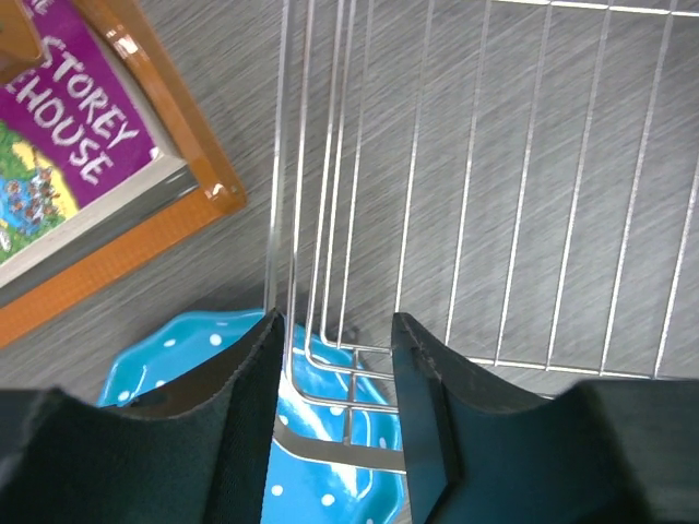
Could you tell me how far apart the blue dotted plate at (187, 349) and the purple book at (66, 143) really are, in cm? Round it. 13 cm.
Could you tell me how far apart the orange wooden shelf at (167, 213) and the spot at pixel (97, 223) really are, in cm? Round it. 4 cm.
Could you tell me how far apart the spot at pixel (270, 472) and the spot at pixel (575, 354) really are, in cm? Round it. 21 cm.
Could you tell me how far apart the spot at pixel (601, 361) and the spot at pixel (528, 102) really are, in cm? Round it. 17 cm.
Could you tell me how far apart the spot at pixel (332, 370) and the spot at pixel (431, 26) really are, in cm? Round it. 21 cm.
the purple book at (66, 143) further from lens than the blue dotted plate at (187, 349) No.
